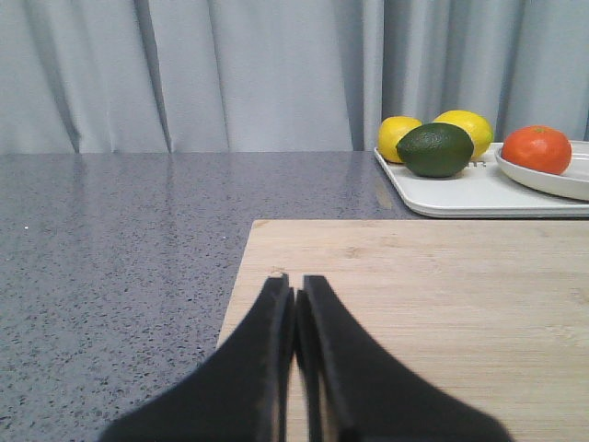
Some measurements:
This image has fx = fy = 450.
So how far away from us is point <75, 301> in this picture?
11.9 inches
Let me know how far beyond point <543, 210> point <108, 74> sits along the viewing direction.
8.8 inches
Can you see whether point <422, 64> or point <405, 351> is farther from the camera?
point <422, 64>
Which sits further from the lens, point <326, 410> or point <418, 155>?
point <418, 155>
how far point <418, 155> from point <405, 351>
13.3 inches
